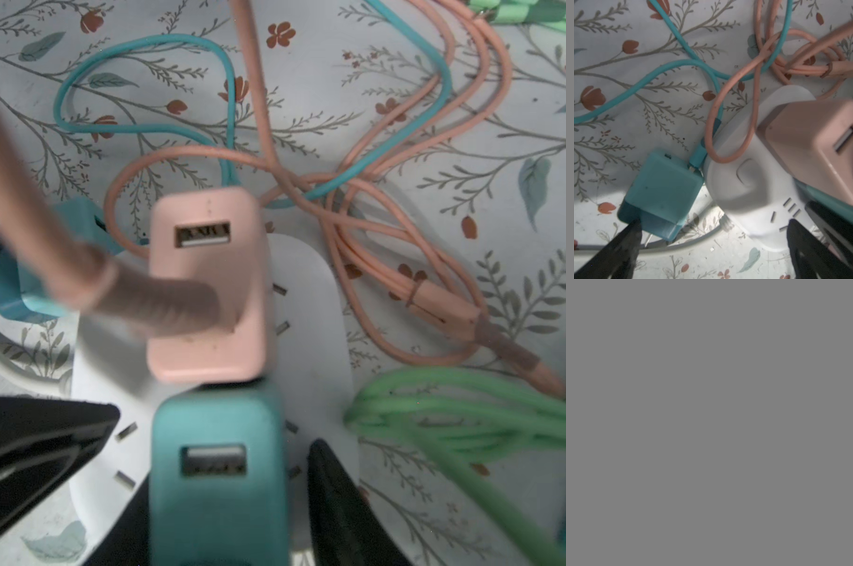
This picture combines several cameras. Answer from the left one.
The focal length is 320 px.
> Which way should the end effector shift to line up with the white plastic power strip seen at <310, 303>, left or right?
right
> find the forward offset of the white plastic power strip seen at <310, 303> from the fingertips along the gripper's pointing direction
roughly 0.032 meters
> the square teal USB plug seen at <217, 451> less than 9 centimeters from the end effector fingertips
yes
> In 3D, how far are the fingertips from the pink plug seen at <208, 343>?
roughly 0.049 meters
